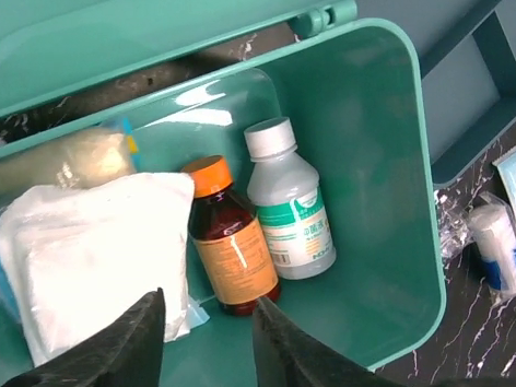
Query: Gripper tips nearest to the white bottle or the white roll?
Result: The white bottle.
